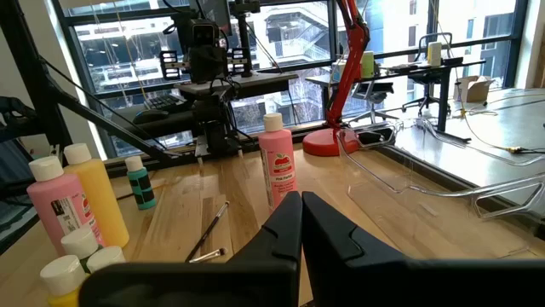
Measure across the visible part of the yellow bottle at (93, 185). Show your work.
Actual span ≈ 16.3 cm
Opposite edges: (71, 145), (126, 243)
Span in the image = √((126 − 71)² + (243 − 145)²) = 112 px
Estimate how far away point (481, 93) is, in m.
3.61
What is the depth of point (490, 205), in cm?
39.0
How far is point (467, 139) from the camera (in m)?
2.80
